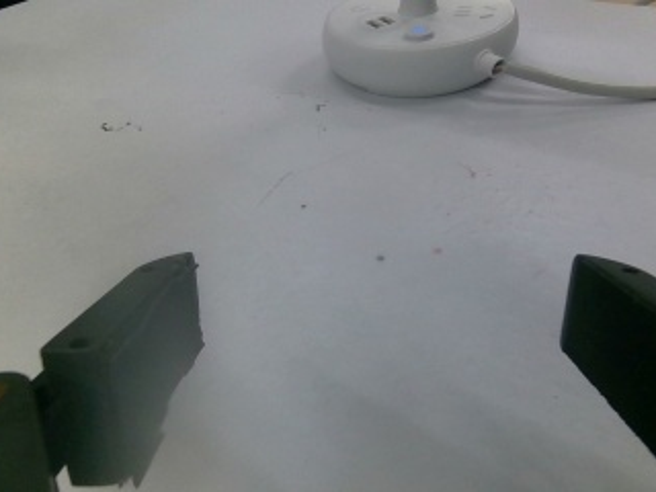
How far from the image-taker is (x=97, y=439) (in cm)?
6.4

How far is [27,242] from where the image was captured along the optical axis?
20.1cm

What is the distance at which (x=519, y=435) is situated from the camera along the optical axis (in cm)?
11.8

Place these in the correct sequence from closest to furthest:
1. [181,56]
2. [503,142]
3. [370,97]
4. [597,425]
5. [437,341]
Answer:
[597,425] → [437,341] → [503,142] → [370,97] → [181,56]

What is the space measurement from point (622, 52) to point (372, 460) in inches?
11.10

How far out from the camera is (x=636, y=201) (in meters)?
0.173

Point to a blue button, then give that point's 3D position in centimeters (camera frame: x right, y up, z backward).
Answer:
(415, 31), at (4.7, 11.6, -23.9)

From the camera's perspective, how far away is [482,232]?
172 millimetres

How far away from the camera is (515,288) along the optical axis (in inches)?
5.95

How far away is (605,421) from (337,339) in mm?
79

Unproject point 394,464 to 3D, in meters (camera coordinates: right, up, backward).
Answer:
(0.018, -0.058, -0.117)

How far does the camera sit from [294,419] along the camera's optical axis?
129 mm

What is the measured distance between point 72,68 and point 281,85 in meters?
0.184

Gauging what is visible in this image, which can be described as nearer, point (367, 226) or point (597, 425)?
point (597, 425)

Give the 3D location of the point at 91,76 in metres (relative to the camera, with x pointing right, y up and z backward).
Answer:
(-0.174, 0.125, -0.330)

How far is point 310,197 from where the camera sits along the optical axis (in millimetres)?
199

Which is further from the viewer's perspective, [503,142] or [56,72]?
[56,72]

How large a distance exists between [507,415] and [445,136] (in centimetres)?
14.3
